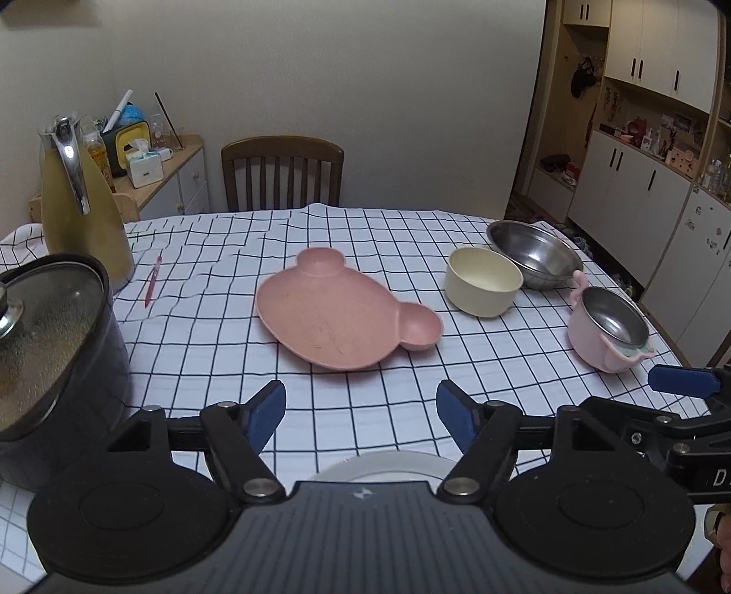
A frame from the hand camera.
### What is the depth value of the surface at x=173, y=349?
That's 37.0 centimeters.

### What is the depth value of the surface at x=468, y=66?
That's 101.1 centimeters.

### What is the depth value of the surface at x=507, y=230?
That's 59.7 centimeters.

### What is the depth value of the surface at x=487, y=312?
That's 44.7 centimeters.

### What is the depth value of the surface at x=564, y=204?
That's 242.8 centimeters.

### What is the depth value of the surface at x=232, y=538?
That's 4.4 centimeters.

